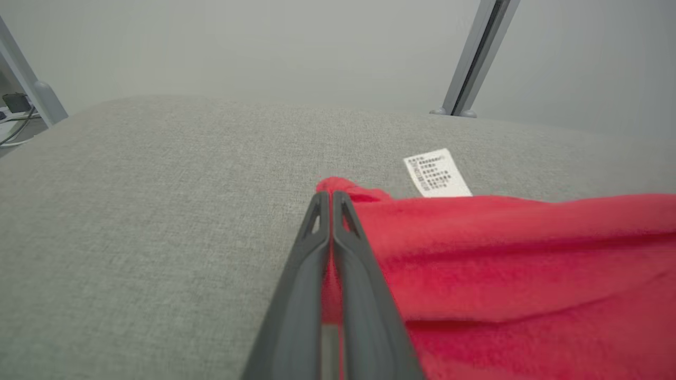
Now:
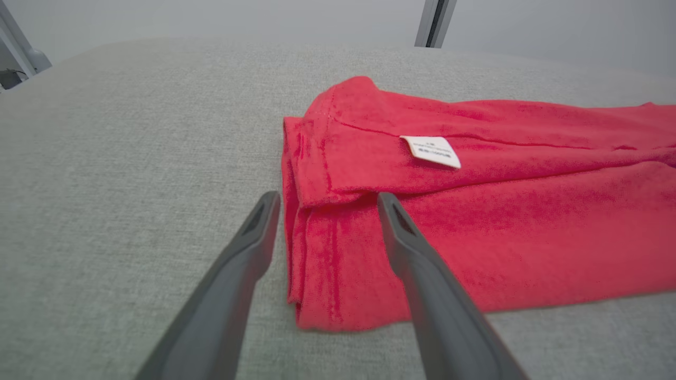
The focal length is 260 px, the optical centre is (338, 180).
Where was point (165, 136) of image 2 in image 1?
[164, 323]
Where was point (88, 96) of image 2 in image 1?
[71, 212]
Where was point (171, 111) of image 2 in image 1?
[175, 261]
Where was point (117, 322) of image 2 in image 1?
out of view
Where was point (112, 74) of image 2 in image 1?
[107, 167]
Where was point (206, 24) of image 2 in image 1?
[225, 67]
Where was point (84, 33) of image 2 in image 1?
[95, 68]
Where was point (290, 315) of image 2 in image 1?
out of view
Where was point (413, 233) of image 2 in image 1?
on the gripper
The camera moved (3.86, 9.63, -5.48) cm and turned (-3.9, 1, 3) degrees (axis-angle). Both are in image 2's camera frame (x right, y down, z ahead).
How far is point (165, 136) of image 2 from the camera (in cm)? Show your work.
Same point in image 1: (164, 323)
Lens distortion: small
Corrected for the turn = (164, 323) rotated by (3.9, -1, -3) degrees = (171, 311)
Shift in y = 311 − 136 = 175 px
Pixels from centre = 311 − 180 = 131 px
Depth = (focal length × move down − pixels from centre × move ahead) ÷ shift = (260 × 9.63 − 131 × (-5.48)) ÷ 175 = (2503.8 − (-717.88)) ÷ 175 = 3221.68 ÷ 175 = 18.4 cm
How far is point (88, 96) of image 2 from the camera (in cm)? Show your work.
Same point in image 1: (71, 212)
Lens distortion: too large to triangulate
Depth by eye ≈ 22.4 cm
